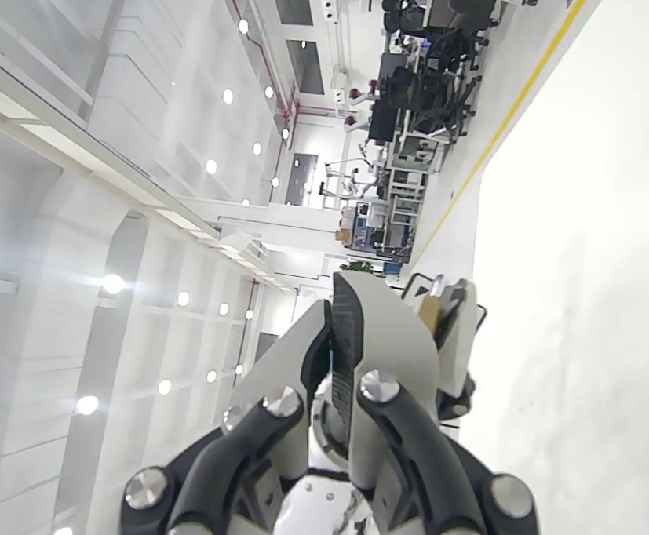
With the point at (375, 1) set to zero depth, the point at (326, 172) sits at 1.9 metres.
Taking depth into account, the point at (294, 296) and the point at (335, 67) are 3.5 metres apart.
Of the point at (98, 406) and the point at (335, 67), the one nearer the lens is the point at (98, 406).
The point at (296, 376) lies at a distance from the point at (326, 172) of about 6.2 metres.
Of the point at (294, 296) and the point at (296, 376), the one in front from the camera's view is the point at (296, 376).
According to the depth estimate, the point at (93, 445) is 3.6 metres from the camera.
